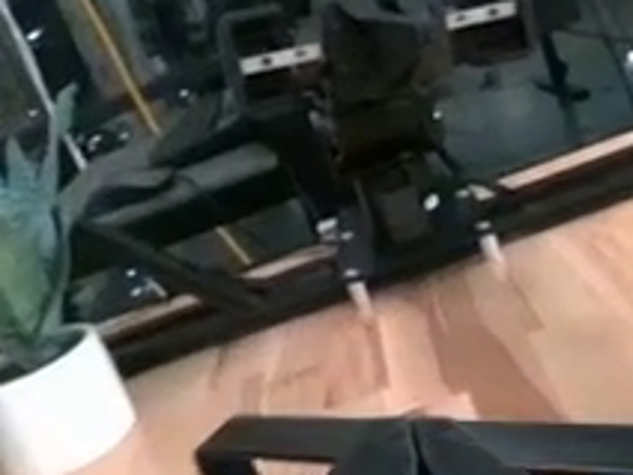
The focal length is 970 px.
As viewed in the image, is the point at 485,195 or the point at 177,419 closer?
the point at 177,419

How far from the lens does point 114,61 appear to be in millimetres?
3577

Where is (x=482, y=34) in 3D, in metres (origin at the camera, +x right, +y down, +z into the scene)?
(0.102, -0.124, 0.600)

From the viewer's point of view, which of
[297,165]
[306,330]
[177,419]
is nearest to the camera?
[177,419]

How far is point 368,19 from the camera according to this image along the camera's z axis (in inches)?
22.12

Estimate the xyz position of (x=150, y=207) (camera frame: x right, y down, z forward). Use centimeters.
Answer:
(-18.6, -3.3, 109.4)

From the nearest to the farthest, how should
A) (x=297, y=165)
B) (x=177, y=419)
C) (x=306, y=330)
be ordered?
(x=177, y=419), (x=306, y=330), (x=297, y=165)

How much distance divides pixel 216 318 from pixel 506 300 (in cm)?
24.2

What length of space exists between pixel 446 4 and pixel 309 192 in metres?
0.56

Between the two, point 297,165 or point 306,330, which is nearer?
point 306,330

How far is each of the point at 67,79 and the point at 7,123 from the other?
0.29m

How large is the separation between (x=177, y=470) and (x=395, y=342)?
165mm

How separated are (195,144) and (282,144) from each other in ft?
0.51

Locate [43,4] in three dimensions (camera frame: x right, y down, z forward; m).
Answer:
(-0.981, -0.833, 3.532)

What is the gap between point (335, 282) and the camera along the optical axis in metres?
0.75

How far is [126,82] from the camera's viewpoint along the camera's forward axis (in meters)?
3.59

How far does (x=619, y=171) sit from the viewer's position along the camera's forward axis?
0.76 m

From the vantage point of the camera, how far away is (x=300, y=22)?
22.80 inches

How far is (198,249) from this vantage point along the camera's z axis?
1.11m

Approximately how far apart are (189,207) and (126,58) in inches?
102.76

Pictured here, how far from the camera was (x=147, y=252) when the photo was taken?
754mm

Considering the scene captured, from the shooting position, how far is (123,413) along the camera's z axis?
0.66 m
